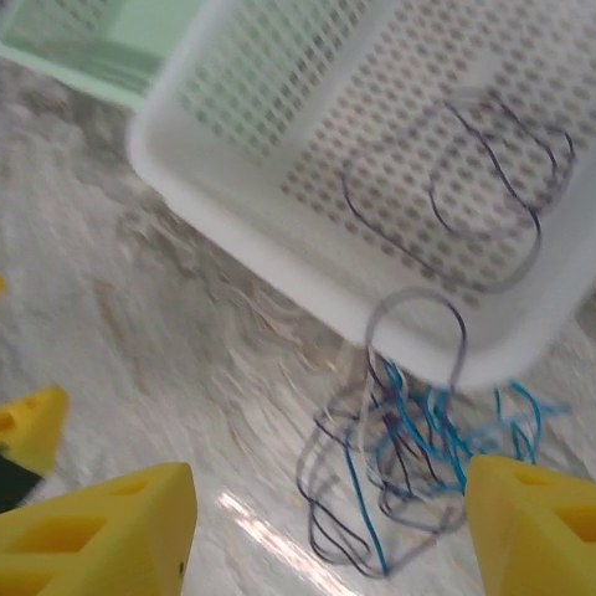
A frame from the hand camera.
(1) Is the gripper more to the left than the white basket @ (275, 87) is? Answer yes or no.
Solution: no
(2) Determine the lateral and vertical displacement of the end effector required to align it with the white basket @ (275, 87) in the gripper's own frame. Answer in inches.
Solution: Go 1.3 in to the left and 2.4 in up.
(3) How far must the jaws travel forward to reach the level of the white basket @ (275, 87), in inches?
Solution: I'd say 11.6 in.
